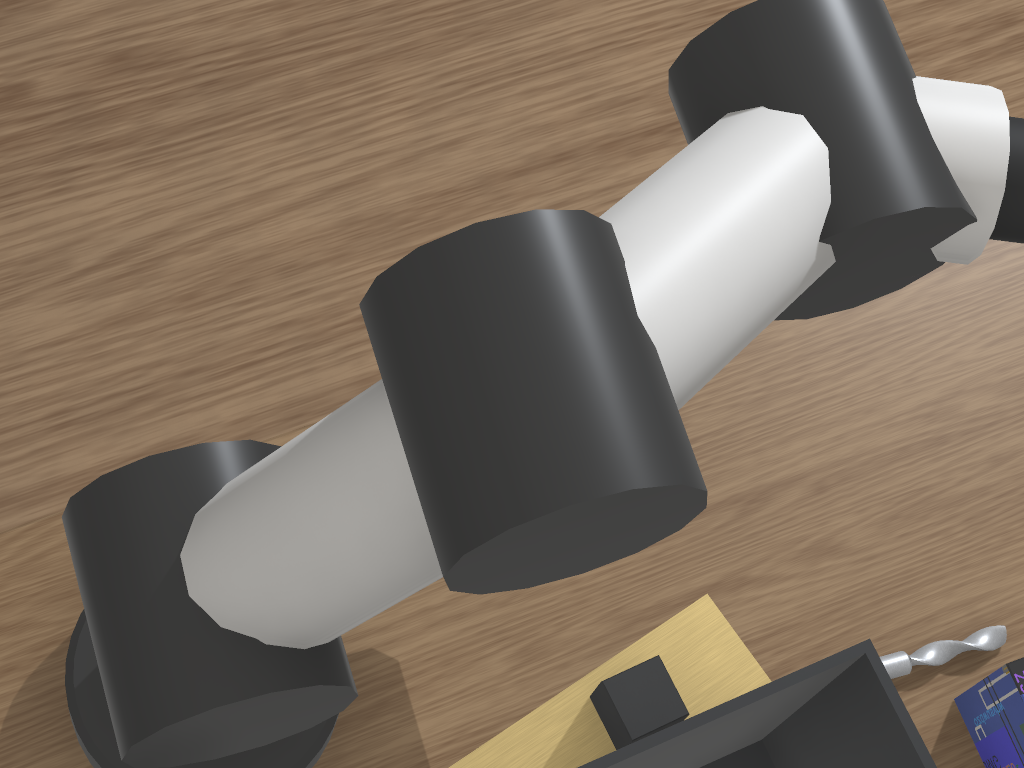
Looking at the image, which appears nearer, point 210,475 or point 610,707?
point 210,475

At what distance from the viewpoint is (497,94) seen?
2076 millimetres

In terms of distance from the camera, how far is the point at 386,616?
99.7 centimetres

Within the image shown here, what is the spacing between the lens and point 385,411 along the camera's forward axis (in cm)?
73.0

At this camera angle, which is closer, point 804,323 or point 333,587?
point 333,587

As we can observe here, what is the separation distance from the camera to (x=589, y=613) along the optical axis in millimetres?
1013

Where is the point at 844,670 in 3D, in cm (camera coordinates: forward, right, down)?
(87.1, 14.4, 12.4)

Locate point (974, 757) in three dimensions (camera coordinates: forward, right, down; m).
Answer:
(1.014, 0.233, 0.188)

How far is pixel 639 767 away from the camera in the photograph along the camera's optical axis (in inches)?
34.00

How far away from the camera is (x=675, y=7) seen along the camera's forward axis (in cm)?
214.9

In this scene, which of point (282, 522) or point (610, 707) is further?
point (610, 707)

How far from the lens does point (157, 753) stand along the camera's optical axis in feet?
2.694

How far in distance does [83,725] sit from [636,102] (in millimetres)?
1300

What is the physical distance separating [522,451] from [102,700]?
1.111 feet

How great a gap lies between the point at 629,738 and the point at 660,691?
0.028m

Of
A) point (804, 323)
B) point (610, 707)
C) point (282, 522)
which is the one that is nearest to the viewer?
point (282, 522)

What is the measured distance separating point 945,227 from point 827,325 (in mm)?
275

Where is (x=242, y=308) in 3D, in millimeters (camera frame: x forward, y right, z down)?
(1943, -260, -73)

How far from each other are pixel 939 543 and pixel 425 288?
1.482 ft

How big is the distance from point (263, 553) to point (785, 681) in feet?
0.742

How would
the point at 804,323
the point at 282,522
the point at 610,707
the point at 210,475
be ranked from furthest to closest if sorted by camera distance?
the point at 804,323, the point at 610,707, the point at 210,475, the point at 282,522

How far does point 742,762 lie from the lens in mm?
991

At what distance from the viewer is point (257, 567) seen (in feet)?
2.527
